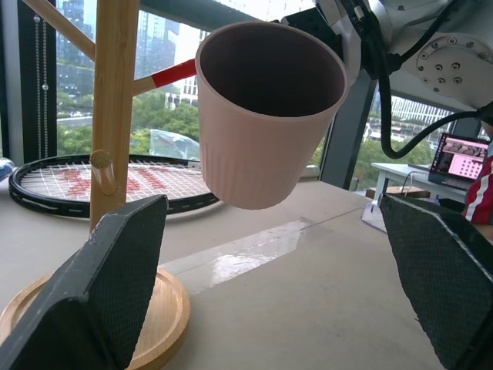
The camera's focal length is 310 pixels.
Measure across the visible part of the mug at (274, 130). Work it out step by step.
True span: about 10.5 cm
Edge pixels: (268, 22), (278, 202)
Span in pixels = sqrt((278 - 268)^2 + (202 - 22)^2) = 180 px
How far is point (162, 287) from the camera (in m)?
0.26
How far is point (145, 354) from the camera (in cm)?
19.0
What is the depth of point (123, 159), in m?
0.19
